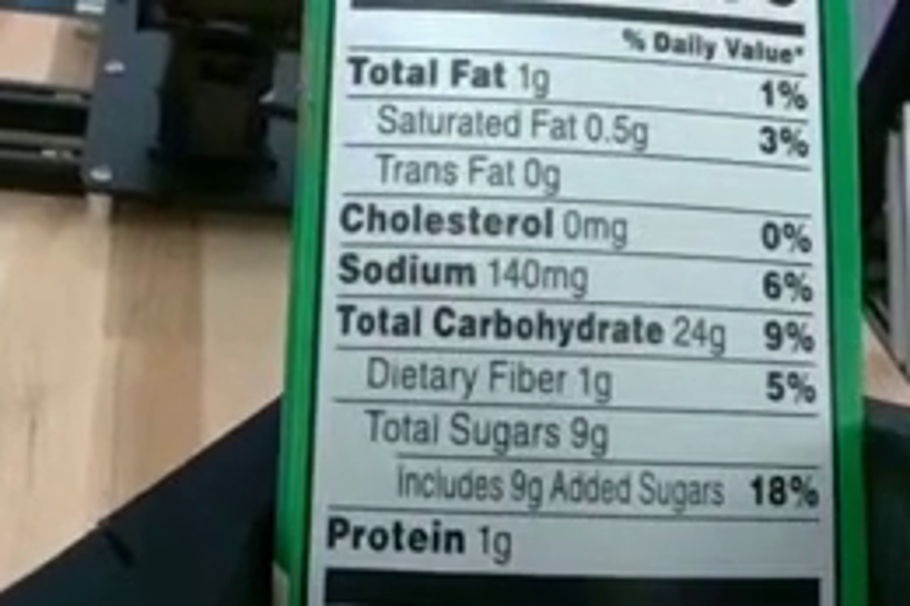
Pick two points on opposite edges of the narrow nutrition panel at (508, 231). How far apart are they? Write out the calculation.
True size ≈ 4.2 cm
Edges: (295, 231), (855, 231)
Size in the image = 855 − 295 = 560 px
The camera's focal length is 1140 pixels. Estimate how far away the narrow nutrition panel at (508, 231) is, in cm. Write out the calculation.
Distance = focal length × true size ÷ size in the image = 1140 × 4.2 ÷ 560 = 8.6 cm
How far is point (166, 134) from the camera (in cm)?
57.7
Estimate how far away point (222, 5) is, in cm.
52.3
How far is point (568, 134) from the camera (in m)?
0.083
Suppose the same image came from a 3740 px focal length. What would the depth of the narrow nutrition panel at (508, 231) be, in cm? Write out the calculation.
Distance = focal length × true size ÷ size in the image = 3740 × 4.2 ÷ 560 = 28.1 cm
